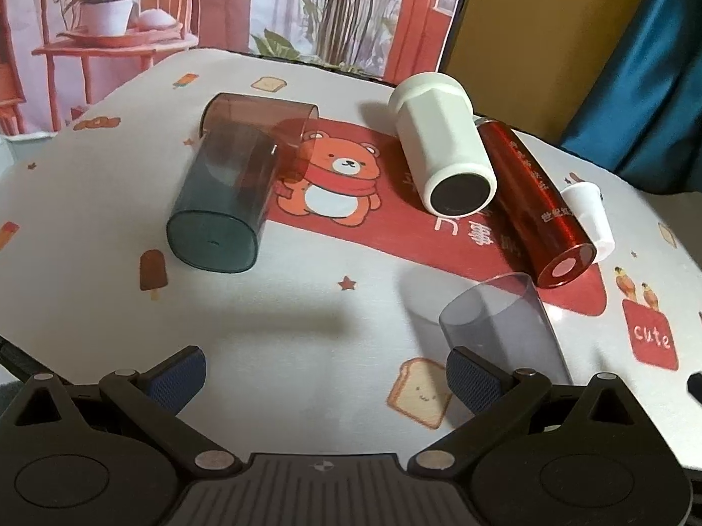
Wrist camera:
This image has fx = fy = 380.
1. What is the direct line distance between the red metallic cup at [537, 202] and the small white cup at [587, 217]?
Close to 70 mm.
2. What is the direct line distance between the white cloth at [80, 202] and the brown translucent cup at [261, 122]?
Close to 177 mm.
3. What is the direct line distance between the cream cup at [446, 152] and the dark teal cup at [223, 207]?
Close to 186 mm.
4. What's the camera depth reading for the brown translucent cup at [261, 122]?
281 mm.
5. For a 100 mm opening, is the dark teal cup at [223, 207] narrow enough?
Yes
